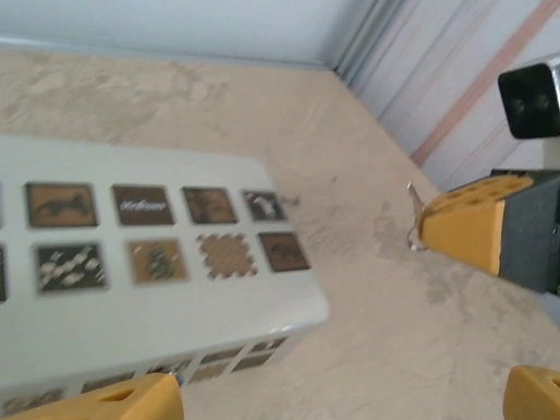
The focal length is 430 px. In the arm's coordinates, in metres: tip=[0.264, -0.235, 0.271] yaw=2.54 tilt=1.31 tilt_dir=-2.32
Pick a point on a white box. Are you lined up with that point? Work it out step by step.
White box: pixel (134, 258)
Going straight down, the gripper lands: below the picture
Gap right in the picture ≈ -0.061 m
Gap up in the picture ≈ 0.146 m
Picture right, in the arm's axes = (cos(yaw), sin(yaw)) = (cos(2.54), sin(2.54)) = (-0.824, 0.566)
Picture up, in the arm's axes = (-sin(yaw), cos(yaw)) = (-0.566, -0.824)
Move = gap right × picture right + gap up × picture up = -0.061 × (-0.824, 0.566) + 0.146 × (-0.566, -0.824) = (-0.032, -0.155) m
Goal = tip + move = (0.264, -0.235) + (-0.032, -0.155) = (0.232, -0.390) m
Distance to move = √((-0.032)² + (-0.155)²) = 0.158 m
Lined up (within 0.02 m)? 0.158 ≥ 0.02, so no
